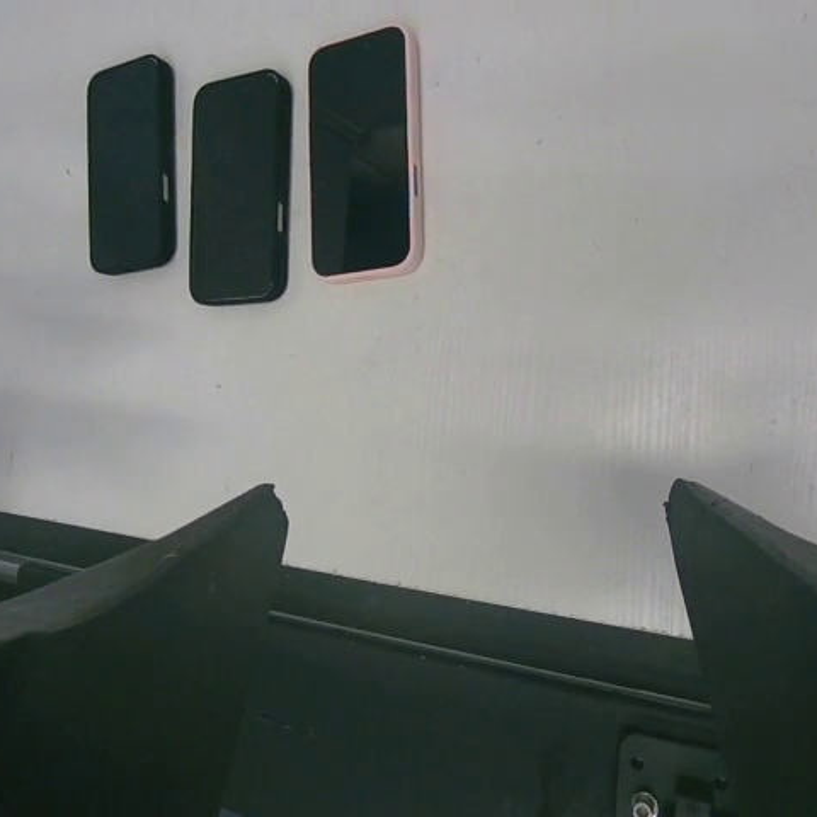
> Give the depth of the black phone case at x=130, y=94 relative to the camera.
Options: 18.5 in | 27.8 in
18.5 in
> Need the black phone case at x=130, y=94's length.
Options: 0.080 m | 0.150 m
0.150 m
